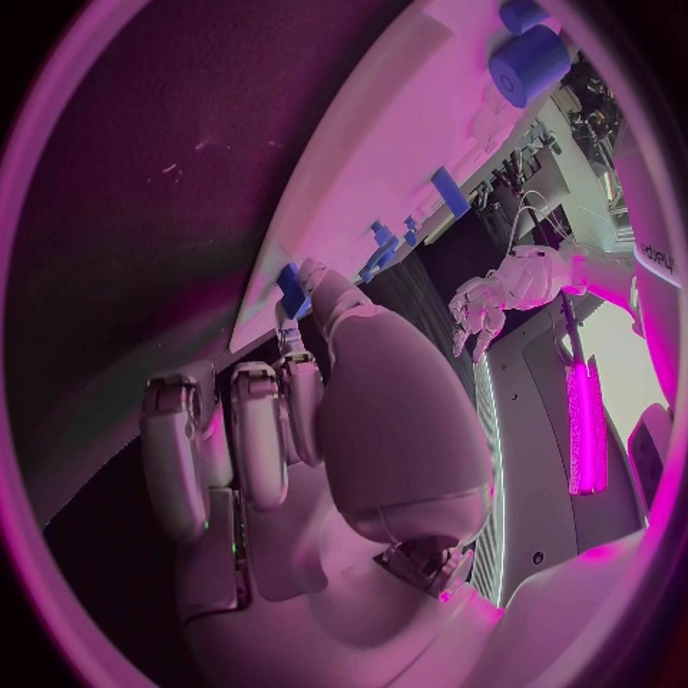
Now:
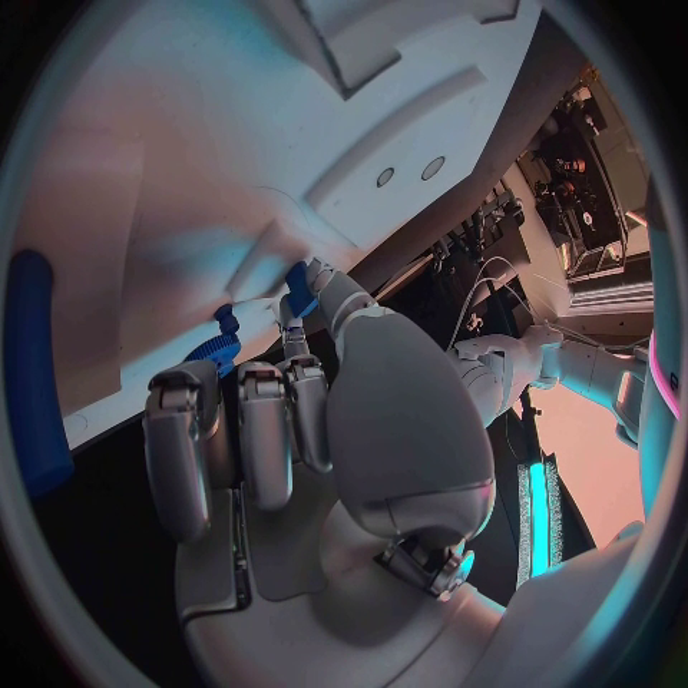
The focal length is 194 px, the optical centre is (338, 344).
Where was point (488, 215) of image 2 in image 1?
[525, 148]
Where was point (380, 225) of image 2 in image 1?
[465, 177]
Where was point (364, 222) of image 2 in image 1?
[462, 177]
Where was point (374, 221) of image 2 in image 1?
[465, 175]
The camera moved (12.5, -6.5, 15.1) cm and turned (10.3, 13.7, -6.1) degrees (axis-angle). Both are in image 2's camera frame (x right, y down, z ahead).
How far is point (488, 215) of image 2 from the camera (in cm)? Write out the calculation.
In image 1: (525, 148)
Lens distortion: too large to triangulate
Depth ≈ 101.3 cm
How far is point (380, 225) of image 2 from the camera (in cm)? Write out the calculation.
In image 1: (465, 177)
Lens distortion: too large to triangulate
Depth ≈ 15.8 cm
